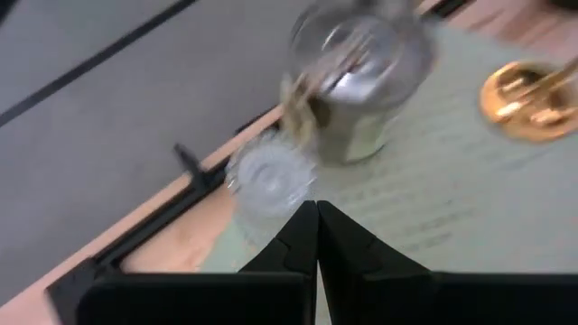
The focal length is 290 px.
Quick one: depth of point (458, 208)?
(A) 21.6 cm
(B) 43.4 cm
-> A
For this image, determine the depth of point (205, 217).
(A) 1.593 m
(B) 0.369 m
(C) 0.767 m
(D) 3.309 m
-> B
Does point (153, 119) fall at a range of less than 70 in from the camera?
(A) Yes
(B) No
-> A
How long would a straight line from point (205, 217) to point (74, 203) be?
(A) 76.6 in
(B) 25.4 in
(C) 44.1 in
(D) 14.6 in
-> C
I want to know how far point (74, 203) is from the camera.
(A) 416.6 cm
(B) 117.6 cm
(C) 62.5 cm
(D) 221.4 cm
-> B
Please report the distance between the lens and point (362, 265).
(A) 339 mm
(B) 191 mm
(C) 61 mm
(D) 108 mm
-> C
